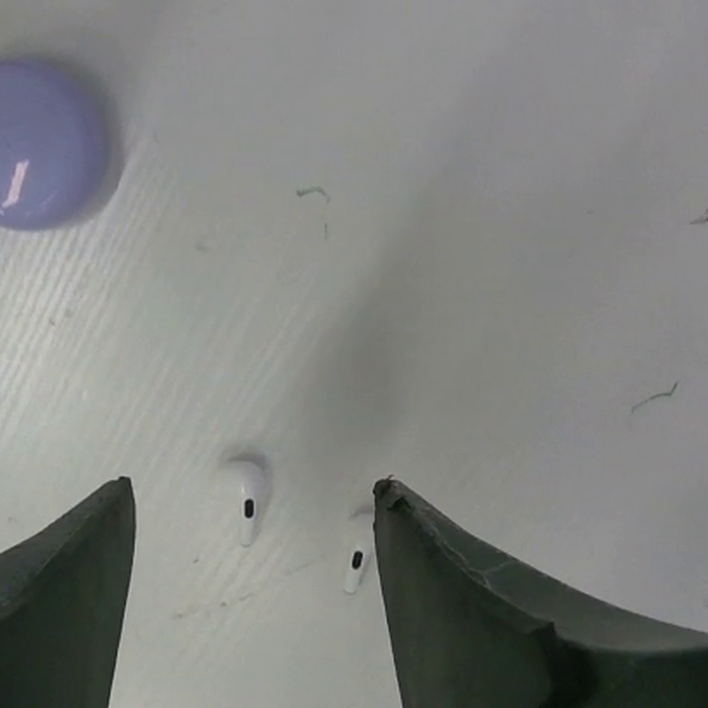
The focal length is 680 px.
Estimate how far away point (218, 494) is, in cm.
24.4
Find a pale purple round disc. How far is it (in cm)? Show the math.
Position in the image: (26, 144)
Endpoints: (28, 56), (28, 230)
Apparent span = 230 - 56 = 174 px
Actual span ~ 5.0 cm
Distance from the camera = focal length * actual span / apparent span = 680 * 5.0 / 174 = 19.5 cm
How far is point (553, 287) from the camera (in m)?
0.220
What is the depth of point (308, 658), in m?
0.260
